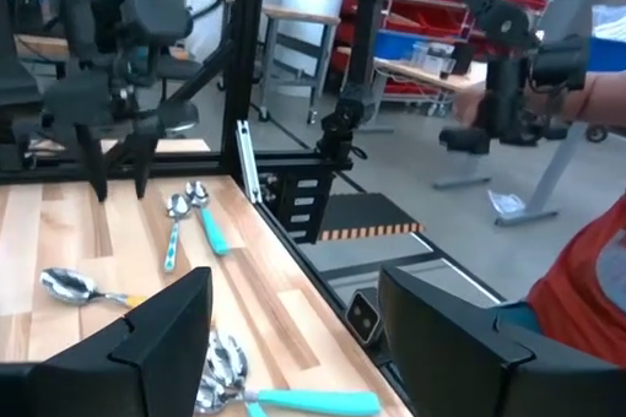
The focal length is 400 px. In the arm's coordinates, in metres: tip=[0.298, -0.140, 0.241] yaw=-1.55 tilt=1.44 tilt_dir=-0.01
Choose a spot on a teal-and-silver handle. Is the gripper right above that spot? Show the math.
Teal-and-silver handle: at (357, 404)
Spot straight below the gripper: below the picture
Offset right in the picture: about 0.115 m
Offset up in the picture: about 0.145 m
Picture right, in the arm's axes = (cos(yaw), sin(yaw)) = (cos(-1.55), sin(-1.55)) = (0.021, -1.000)
Picture up, in the arm's axes = (-sin(yaw), cos(yaw)) = (1.000, 0.021)
Move = offset right * picture right + offset up * picture up = 0.115 * (0.021, -1.000) + 0.145 * (1.000, 0.021) = (0.147, -0.112) m
Target = tip + move = (0.298, -0.140) + (0.147, -0.112) = (0.445, -0.252) m
Distance to move = sqrt(0.147^2 + (-0.112)^2) = 0.185 m
Lined up (within 0.02 m)? 0.185 >= 0.02, so no
